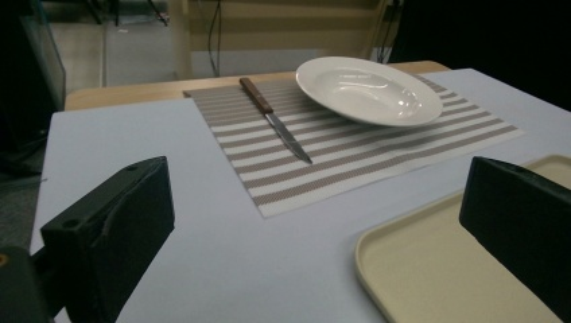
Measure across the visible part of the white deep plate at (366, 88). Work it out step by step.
Actual size ≈ 20.7 cm
Edge pixels: (297, 74), (442, 110)
Size in the image = sqrt((442 - 297)^2 + (110 - 74)^2) = 149 px
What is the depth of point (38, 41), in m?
1.16
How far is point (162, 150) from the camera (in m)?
0.31
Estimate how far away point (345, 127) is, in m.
0.39
